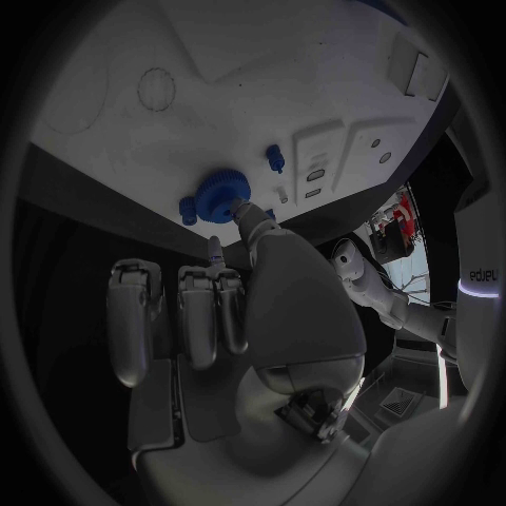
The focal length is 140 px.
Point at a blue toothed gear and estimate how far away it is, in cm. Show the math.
Location: (215, 195)
Edge pixels: (202, 218), (240, 173)
Size in pixels = √((240 - 202)² + (218 - 173)²) = 59 px
Real size ≈ 5.7 cm
Distance = focal length × real size / size in pixels = 140 × 5.7 / 59 = 13.5 cm
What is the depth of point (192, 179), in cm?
12.2
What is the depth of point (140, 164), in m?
0.086
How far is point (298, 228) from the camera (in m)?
0.343
